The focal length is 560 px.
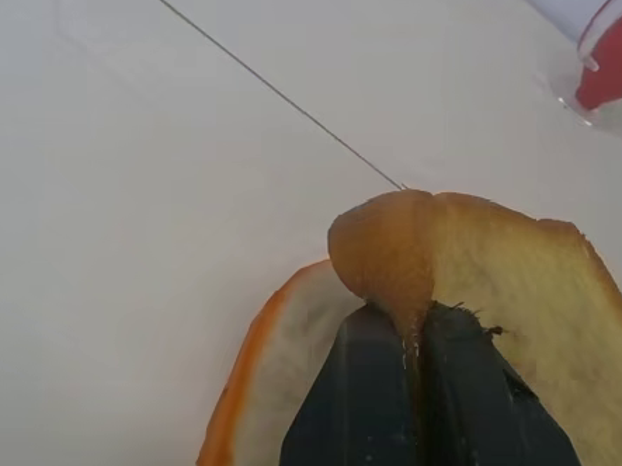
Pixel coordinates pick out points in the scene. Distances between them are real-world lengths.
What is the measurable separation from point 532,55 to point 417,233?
0.43 metres

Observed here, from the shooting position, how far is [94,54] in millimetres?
212

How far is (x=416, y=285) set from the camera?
0.281ft

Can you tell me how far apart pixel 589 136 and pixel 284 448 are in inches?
16.59

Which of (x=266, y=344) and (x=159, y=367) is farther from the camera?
(x=159, y=367)

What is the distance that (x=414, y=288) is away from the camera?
3.36 inches

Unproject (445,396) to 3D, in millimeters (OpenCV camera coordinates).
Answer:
(16, 20, 66)

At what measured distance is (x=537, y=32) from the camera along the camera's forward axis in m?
0.50

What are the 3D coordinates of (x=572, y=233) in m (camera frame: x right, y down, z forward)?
(0.072, 0.000, 0.149)

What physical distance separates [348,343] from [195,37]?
20.8 centimetres

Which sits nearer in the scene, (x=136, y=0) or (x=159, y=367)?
(x=159, y=367)

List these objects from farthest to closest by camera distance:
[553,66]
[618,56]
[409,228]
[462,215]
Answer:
1. [553,66]
2. [618,56]
3. [462,215]
4. [409,228]

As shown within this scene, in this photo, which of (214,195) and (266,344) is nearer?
(266,344)

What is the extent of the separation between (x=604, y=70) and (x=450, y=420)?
40.2 centimetres

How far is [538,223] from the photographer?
0.465 ft

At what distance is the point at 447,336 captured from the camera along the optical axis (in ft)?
0.25

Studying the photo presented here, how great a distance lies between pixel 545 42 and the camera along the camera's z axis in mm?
492

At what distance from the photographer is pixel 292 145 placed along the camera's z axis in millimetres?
232

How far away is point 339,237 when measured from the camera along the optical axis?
103 millimetres

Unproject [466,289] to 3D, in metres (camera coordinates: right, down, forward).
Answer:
(0.031, 0.012, 0.111)

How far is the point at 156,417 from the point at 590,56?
0.39 m

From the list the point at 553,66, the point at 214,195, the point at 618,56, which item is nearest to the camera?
the point at 214,195

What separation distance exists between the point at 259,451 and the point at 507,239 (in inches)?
2.92
